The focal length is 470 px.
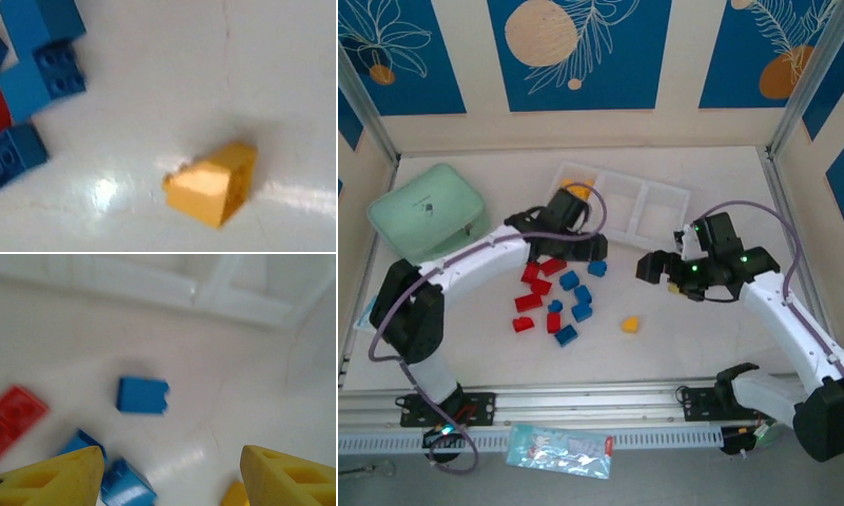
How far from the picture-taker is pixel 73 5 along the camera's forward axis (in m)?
0.27

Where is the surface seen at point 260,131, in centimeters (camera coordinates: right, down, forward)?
(4.4, 0.2, 23.6)

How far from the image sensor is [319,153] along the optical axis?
22.5cm

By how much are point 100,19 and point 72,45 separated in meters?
0.03

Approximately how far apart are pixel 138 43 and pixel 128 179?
0.08 meters

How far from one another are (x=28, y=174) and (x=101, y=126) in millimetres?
83

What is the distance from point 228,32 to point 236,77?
0.072 feet

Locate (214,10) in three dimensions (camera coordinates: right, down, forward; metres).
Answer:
(0.022, -0.057, 0.231)

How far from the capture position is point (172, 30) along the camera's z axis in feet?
0.81

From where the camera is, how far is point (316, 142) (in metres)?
0.22

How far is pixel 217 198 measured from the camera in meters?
0.22

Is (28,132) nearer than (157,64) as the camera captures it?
No

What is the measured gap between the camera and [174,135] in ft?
0.86

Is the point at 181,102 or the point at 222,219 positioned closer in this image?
the point at 222,219

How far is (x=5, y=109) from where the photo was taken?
0.32m

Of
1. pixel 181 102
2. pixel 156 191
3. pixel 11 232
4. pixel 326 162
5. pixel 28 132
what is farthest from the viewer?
pixel 11 232

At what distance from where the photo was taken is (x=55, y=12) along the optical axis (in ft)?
0.85

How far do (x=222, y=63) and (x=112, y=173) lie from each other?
10.2 centimetres

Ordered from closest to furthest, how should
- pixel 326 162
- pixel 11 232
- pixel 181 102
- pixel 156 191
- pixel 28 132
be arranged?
pixel 326 162
pixel 181 102
pixel 156 191
pixel 28 132
pixel 11 232

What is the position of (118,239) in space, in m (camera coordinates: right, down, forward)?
(-0.032, 0.071, 0.303)

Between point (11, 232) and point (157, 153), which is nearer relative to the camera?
point (157, 153)

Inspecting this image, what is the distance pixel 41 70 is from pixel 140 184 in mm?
88

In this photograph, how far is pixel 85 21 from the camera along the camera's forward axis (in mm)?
273
